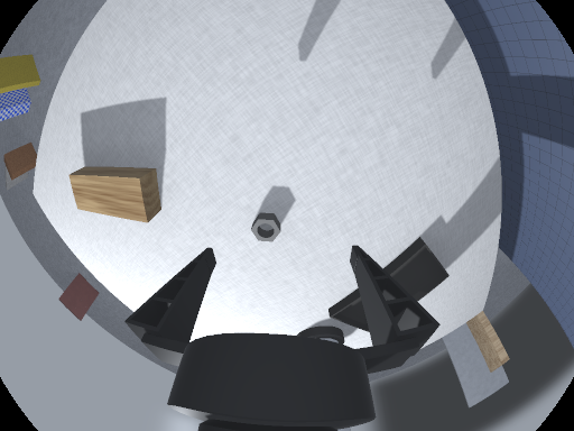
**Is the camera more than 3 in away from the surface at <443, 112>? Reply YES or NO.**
YES.

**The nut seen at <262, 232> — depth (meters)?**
0.211

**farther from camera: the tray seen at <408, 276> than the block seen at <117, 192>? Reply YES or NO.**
YES.

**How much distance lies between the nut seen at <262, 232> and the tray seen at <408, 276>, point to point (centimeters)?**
21.7

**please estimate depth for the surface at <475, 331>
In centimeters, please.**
101.6

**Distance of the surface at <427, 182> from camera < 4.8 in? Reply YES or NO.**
NO.

